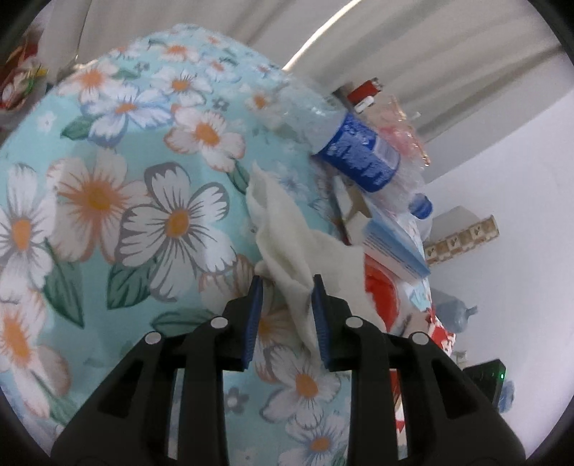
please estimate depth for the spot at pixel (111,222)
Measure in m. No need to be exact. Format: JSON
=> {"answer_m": 0.09}
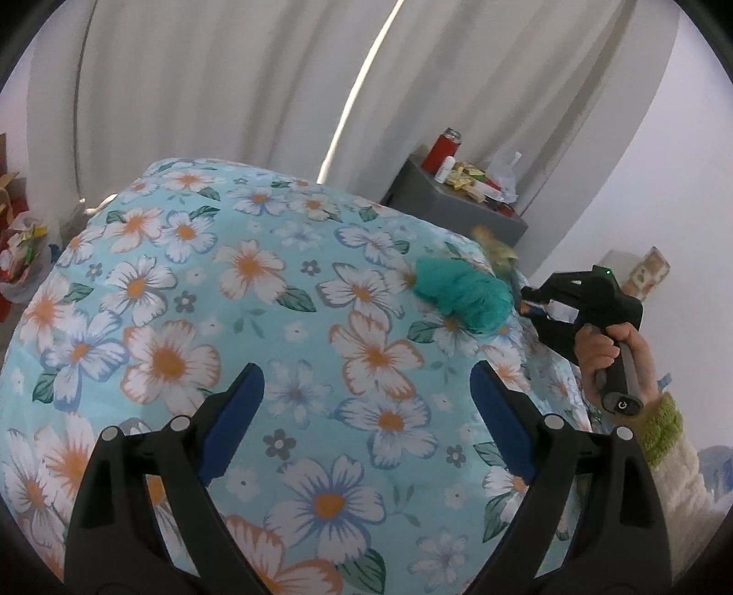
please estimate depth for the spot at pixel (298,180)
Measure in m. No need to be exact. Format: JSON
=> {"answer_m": 0.35}
